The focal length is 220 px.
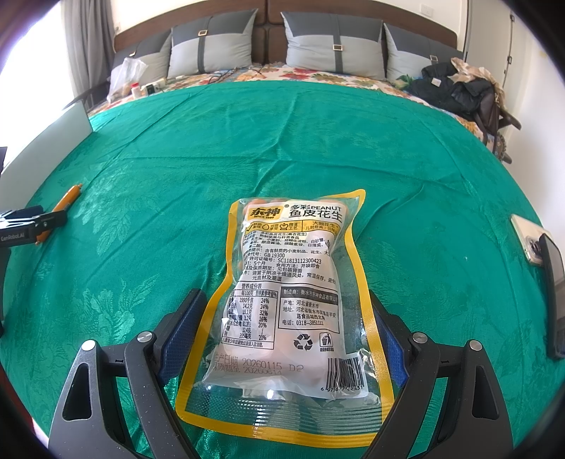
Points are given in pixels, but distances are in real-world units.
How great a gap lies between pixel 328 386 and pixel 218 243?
109 millimetres

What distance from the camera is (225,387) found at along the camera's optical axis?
7.1cm

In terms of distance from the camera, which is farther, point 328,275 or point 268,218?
point 268,218

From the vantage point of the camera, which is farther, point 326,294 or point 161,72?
point 161,72

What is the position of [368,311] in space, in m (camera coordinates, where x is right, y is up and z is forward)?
(0.043, -0.037, 0.094)

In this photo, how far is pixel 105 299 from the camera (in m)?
0.11

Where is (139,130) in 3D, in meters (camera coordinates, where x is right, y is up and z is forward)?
(-0.246, 0.182, 0.292)

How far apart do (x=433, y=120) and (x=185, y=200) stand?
0.49 metres

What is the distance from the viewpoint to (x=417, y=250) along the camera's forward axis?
136 millimetres

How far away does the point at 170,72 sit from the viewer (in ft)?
3.16

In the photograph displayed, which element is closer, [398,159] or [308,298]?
[308,298]

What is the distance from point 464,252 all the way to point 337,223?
0.407 feet

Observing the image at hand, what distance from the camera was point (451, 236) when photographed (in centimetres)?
14.3

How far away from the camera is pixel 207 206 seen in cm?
16.5

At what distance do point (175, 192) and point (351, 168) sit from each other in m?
0.17

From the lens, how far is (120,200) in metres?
0.18

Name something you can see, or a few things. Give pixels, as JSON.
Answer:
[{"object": "yellow-bordered clear peanut pouch", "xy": [287, 293]}]

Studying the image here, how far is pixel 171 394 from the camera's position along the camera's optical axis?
0.08 metres
